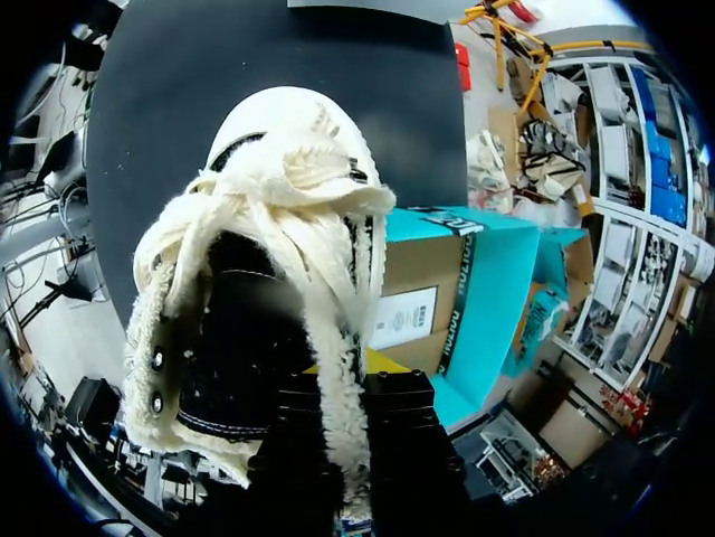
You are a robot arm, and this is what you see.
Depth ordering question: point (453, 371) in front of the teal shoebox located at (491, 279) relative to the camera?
No
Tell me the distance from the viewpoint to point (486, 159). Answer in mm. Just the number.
1184
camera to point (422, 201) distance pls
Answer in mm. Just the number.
365
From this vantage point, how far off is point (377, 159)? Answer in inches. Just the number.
12.6
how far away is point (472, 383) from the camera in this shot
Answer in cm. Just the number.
41.6
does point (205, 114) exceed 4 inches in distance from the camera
Yes
